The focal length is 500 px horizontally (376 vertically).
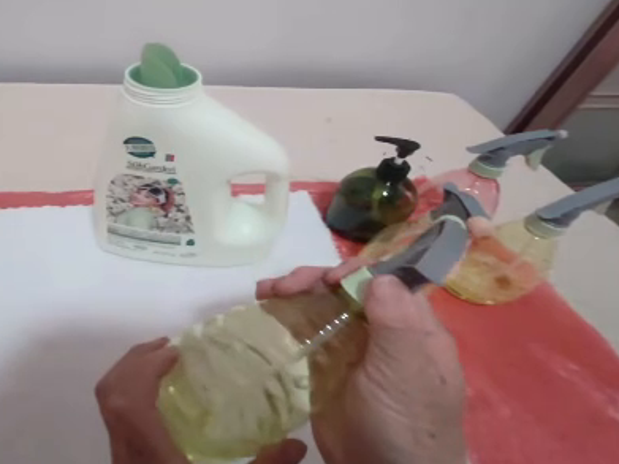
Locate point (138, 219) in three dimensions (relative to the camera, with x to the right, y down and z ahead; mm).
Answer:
(-153, -12, 437)

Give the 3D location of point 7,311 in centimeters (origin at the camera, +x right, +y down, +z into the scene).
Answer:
(-26.6, 9.8, 42.3)

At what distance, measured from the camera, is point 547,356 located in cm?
55.5

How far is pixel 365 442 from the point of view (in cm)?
25.1

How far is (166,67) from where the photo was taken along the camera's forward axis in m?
0.321

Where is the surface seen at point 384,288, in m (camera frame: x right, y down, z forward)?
(0.029, 0.030, 0.245)

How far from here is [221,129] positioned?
1.214ft

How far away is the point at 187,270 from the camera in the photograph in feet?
1.679

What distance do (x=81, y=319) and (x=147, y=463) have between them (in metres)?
0.243

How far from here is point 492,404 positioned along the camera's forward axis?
50.6cm

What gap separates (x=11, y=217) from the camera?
0.490 metres

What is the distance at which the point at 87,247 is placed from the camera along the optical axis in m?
0.492

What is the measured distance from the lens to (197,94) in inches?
13.53
